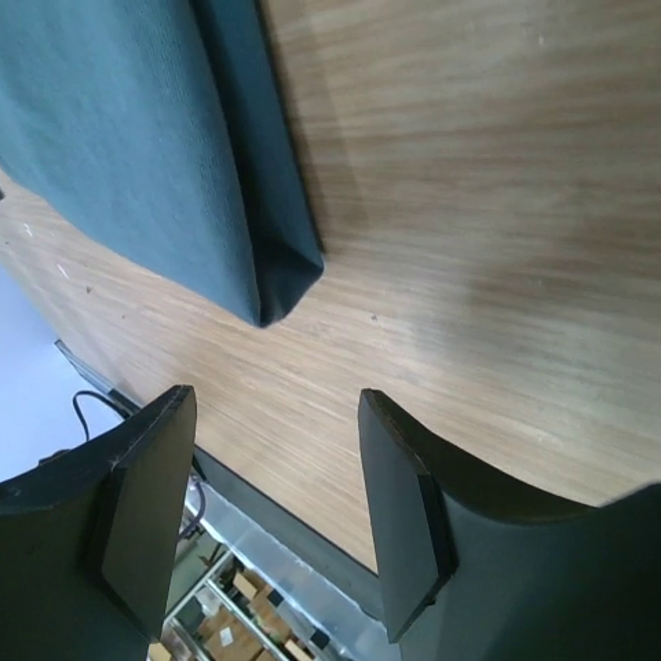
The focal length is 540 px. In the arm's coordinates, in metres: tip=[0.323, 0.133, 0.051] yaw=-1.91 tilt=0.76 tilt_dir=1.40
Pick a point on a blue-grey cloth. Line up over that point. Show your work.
Blue-grey cloth: pixel (134, 110)
Where the gripper would land: (362, 312)
Gap right in the image ≈ -0.057 m
Gap up in the image ≈ 0.055 m
Image right, in the arm's axes = (cos(yaw), sin(yaw)) = (cos(-1.91), sin(-1.91)) = (-0.333, -0.943)
Image up, in the arm's axes = (-sin(yaw), cos(yaw)) = (0.943, -0.333)
Move = gap right × image right + gap up × image up = -0.057 × (-0.333, -0.943) + 0.055 × (0.943, -0.333) = (0.071, 0.035) m
New position = tip + move = (0.323, 0.133) + (0.071, 0.035) = (0.394, 0.168) m
Length of the move = √(0.071² + 0.035²) = 0.079 m
Lined up to begin with (within 0.02 m)? 0.079 ≥ 0.02, so no
